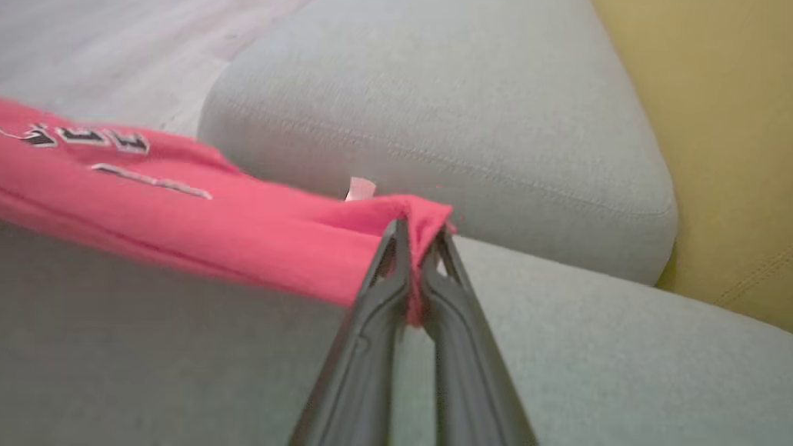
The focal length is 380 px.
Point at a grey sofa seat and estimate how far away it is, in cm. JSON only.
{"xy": [437, 85], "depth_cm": 42.5}
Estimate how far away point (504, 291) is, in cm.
23.8
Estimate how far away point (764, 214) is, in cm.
34.7
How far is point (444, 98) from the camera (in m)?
0.415
